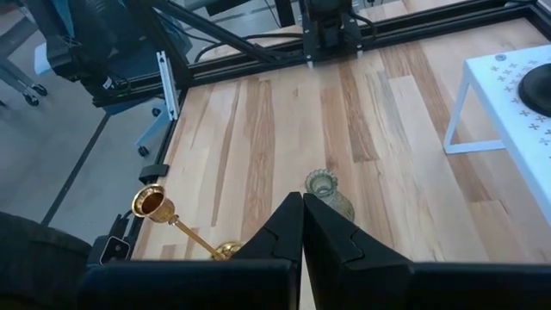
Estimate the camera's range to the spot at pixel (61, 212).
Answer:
174.2 centimetres.
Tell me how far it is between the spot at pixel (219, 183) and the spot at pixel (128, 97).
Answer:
43.3 centimetres.
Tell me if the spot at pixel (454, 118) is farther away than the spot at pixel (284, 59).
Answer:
No.
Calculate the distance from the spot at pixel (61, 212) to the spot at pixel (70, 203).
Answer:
6.6 centimetres.
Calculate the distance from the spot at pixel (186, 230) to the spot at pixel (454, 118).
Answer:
35.6 centimetres.
